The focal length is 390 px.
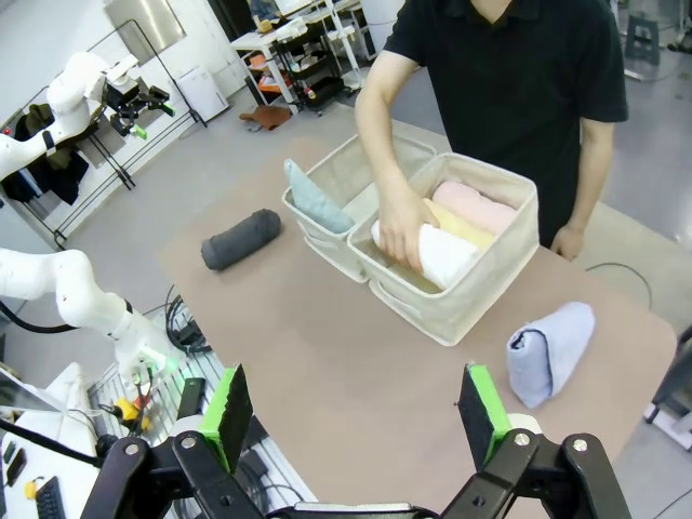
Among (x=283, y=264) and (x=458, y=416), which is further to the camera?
(x=283, y=264)

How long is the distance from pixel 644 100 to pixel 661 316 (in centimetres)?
175.8

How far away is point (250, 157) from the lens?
10.163 feet

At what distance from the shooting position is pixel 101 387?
3.412 feet

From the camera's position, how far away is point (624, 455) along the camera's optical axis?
1.06m

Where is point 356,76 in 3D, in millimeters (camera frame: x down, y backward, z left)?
(-1708, -3179, -88)

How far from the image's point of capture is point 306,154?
3.732ft

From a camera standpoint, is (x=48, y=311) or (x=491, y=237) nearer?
(x=491, y=237)

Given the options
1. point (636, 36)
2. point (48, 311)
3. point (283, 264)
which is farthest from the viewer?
point (48, 311)

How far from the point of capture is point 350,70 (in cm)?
322.0

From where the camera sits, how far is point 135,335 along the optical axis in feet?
3.08

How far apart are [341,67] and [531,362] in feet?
10.84

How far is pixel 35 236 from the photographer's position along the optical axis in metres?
3.24

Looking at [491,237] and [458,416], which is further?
[491,237]

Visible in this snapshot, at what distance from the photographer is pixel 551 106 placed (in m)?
0.61

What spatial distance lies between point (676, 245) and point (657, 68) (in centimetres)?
196.2

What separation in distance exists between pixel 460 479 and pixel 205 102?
421.6 cm

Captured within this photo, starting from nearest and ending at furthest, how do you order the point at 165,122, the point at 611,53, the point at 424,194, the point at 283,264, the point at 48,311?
1. the point at 611,53
2. the point at 424,194
3. the point at 283,264
4. the point at 48,311
5. the point at 165,122

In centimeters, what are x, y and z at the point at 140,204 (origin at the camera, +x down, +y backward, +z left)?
(-62.8, -339.3, 198.3)

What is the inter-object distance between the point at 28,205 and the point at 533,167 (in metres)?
4.58

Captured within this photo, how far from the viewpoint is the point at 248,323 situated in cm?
81.9

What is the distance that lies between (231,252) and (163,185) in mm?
3011

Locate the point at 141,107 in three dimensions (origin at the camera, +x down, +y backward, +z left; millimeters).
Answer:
(-362, -742, 457)
